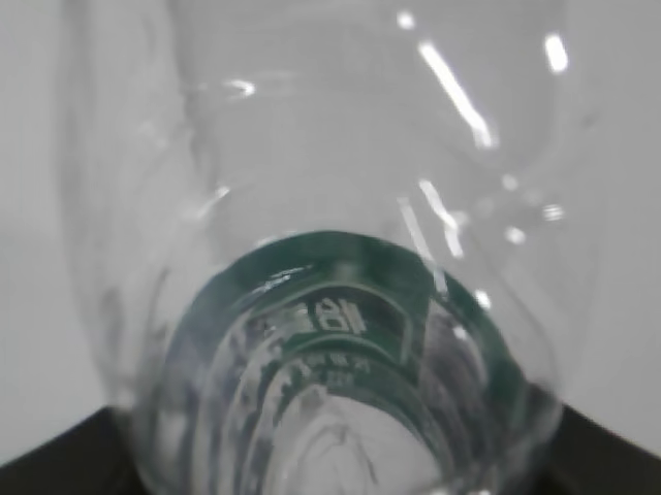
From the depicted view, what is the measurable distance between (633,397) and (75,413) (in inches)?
13.94

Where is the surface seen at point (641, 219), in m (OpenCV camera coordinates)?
(0.212, -0.007, 0.350)

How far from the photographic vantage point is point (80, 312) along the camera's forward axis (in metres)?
0.327

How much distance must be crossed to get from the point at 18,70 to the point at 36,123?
40 mm

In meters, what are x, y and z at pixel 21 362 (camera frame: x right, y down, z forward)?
(-0.166, 0.071, 0.272)

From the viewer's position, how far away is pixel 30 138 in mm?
348

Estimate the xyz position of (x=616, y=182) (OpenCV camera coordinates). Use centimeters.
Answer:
(19.6, -3.2, 35.4)

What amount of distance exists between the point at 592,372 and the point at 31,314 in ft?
1.167

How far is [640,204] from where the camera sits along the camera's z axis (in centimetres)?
35.1

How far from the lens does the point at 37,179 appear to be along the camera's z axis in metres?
0.339

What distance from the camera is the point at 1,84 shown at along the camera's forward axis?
0.341 metres

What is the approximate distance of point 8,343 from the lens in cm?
26.8

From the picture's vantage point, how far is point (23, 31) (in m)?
0.371

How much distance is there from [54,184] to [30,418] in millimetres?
161

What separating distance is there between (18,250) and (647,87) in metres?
0.423

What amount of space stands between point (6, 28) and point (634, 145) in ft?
1.491

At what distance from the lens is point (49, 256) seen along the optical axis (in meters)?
0.321

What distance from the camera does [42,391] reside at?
0.911 ft
